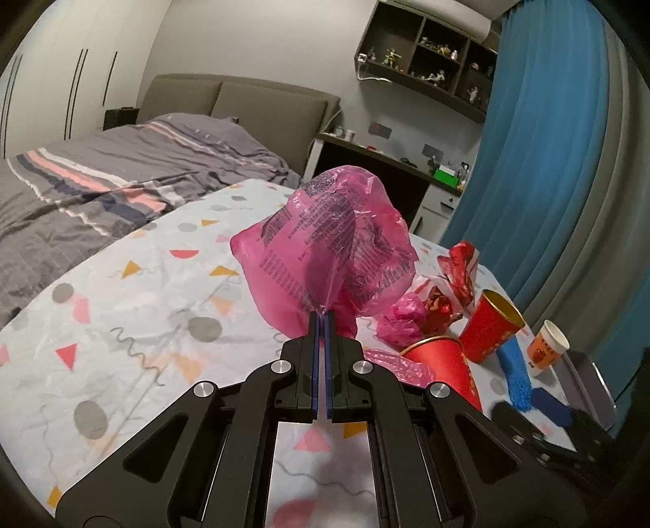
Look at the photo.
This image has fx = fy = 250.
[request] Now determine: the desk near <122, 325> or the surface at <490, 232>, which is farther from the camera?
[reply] the surface at <490, 232>
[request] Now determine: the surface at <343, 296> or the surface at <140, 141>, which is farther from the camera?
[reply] the surface at <140, 141>
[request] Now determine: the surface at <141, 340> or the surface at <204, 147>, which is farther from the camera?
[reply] the surface at <204, 147>
